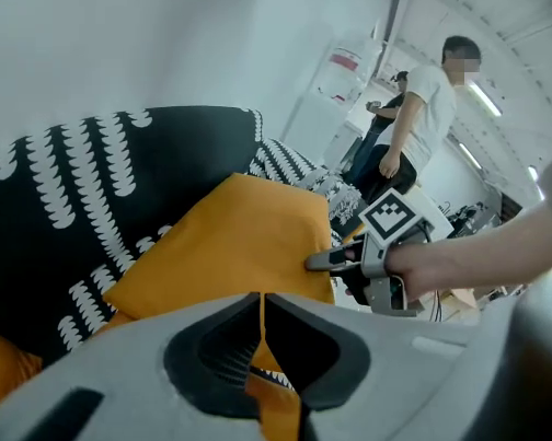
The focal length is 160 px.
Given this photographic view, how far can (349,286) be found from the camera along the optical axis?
23.7cm

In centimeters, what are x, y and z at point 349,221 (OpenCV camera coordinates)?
(30.5, 0.6, 65.8)

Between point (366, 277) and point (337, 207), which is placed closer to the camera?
point (366, 277)

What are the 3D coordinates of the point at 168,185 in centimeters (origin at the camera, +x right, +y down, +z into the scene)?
(-26.9, -8.7, 35.9)

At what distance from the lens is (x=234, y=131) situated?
0.511m

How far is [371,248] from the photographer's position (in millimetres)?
200

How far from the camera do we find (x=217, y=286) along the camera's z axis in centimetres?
22.8

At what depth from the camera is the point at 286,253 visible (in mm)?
298

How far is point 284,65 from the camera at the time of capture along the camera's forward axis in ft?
1.843

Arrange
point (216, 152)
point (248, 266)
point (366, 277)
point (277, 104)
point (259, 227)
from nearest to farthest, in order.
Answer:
1. point (366, 277)
2. point (248, 266)
3. point (259, 227)
4. point (216, 152)
5. point (277, 104)

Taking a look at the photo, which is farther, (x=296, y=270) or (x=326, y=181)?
(x=326, y=181)

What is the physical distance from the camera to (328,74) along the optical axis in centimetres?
78.9

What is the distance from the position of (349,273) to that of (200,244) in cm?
24.8

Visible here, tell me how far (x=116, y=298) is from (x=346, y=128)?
2.296m

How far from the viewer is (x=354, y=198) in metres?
0.639

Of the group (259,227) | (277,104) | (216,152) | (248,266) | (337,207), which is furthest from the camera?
(277,104)

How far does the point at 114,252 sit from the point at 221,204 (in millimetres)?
290

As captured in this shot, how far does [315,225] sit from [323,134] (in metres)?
0.859

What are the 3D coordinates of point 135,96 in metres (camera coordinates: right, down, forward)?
(-0.290, -0.260, 0.222)

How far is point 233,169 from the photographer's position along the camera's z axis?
58.5cm

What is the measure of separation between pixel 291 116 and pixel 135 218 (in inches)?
41.25

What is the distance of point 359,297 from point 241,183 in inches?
15.52

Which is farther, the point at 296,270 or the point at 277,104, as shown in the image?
the point at 277,104
